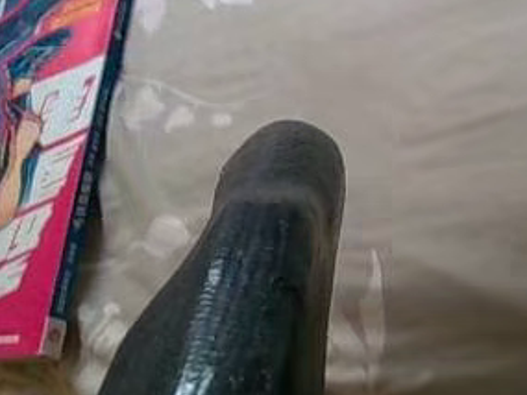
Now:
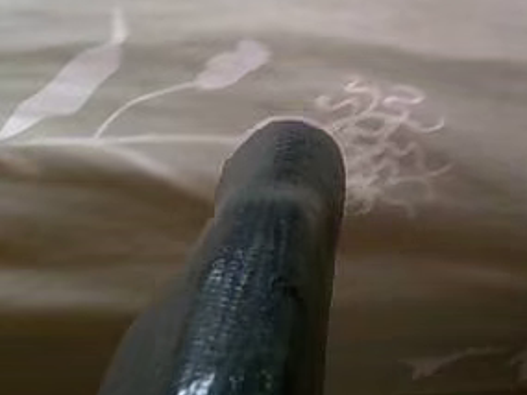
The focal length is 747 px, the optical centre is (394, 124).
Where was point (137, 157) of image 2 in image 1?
out of view
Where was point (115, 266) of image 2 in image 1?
out of view
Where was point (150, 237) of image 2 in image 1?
out of view
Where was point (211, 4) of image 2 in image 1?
out of view
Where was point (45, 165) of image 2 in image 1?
out of view
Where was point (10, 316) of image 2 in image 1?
out of view
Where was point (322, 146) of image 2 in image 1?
on the gripper
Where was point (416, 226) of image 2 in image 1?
out of view
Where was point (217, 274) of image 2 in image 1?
on the gripper
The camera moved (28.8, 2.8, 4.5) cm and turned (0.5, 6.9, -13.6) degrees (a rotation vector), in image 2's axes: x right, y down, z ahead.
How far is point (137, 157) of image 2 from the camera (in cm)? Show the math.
In image 1: out of view, so can't triangulate
Estimated depth ~ 28.3 cm
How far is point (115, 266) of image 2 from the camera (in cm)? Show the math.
In image 1: out of view, so can't triangulate
Estimated depth ~ 28.1 cm
